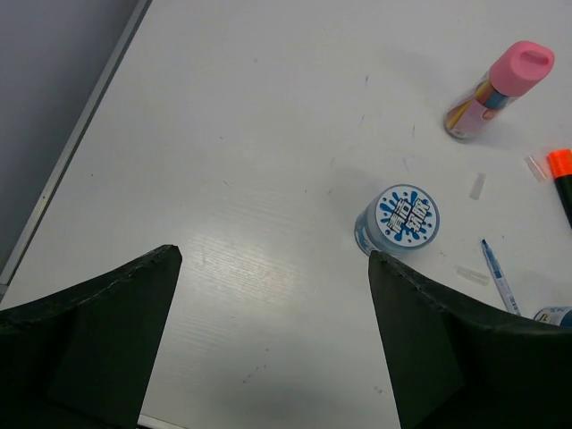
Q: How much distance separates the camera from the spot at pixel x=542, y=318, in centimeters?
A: roughly 36.6 cm
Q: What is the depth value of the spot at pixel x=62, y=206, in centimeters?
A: roughly 37.7 cm
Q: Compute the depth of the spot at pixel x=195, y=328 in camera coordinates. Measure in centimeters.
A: roughly 35.4 cm
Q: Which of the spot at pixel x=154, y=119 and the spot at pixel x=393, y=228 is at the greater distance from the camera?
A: the spot at pixel x=154, y=119
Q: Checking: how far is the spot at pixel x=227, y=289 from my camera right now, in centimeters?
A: roughly 36.6 cm
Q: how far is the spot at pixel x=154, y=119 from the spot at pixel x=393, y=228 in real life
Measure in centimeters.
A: roughly 29.6 cm
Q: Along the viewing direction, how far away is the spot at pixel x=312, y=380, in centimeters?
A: roughly 34.8 cm
